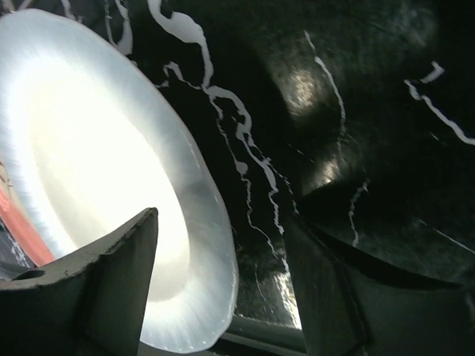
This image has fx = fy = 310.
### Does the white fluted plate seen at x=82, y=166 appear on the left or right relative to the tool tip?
left

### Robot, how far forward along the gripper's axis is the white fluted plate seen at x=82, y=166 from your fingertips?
~60 mm

